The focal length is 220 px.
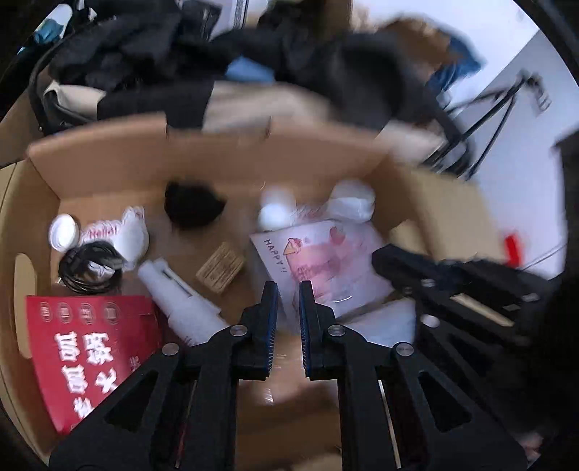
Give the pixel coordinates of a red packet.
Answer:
(83,347)

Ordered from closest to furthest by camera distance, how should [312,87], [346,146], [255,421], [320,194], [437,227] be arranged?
1. [255,421]
2. [346,146]
3. [320,194]
4. [312,87]
5. [437,227]

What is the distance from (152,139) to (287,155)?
0.313 feet

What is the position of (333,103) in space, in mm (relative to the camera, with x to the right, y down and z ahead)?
(56, -157, 236)

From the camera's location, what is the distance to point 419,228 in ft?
0.538

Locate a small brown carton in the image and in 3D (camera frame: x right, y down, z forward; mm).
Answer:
(221, 268), at (-44, 25, 144)

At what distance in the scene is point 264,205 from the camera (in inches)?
6.74

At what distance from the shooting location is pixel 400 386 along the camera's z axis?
0.168 feet

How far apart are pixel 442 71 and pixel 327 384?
892mm

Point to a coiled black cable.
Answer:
(91, 268)

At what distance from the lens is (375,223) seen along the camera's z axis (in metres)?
0.212

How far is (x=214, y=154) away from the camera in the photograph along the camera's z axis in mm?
139

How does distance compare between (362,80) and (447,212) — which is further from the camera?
(447,212)

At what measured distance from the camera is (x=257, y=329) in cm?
7.9

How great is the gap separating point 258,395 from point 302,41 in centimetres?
54.2

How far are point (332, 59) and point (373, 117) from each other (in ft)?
0.301

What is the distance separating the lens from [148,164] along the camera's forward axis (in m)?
0.125

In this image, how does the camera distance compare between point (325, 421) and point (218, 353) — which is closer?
point (218, 353)

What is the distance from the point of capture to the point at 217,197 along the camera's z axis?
0.485 ft

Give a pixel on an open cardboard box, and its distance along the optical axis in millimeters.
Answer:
[108, 159], 106 millimeters

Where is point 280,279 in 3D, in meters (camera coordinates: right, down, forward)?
(-0.004, 0.028, 0.129)

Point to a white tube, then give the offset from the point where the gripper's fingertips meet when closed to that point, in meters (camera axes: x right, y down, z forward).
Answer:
(177, 294), offset (-0.065, 0.002, -0.013)
